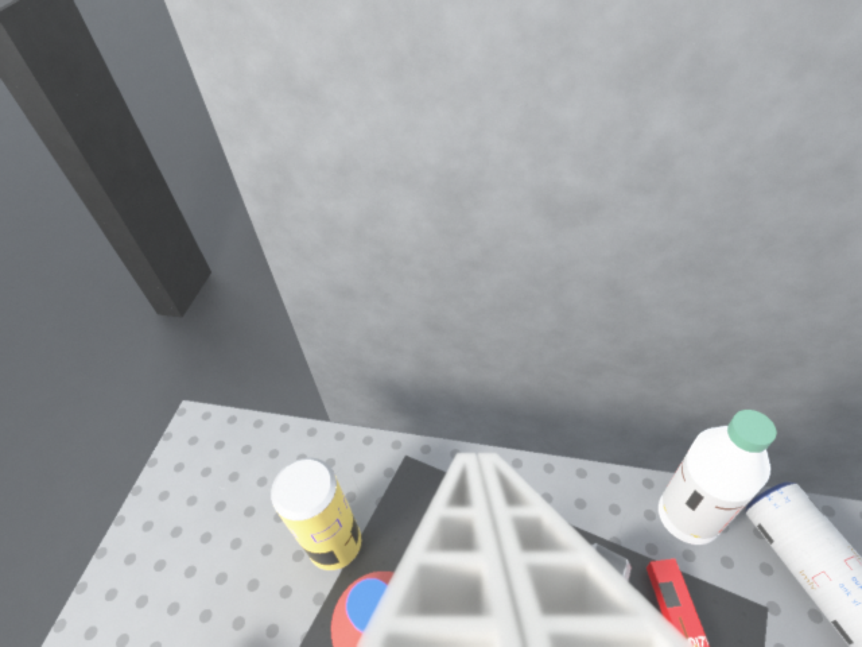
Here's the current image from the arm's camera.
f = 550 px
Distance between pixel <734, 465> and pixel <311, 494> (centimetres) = 33.2 centimetres
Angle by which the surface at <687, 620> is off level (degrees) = 0°
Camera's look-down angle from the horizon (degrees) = 49°
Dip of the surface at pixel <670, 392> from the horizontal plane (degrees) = 90°
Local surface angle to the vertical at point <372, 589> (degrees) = 90°
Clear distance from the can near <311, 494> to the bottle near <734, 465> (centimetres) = 29.5 centimetres
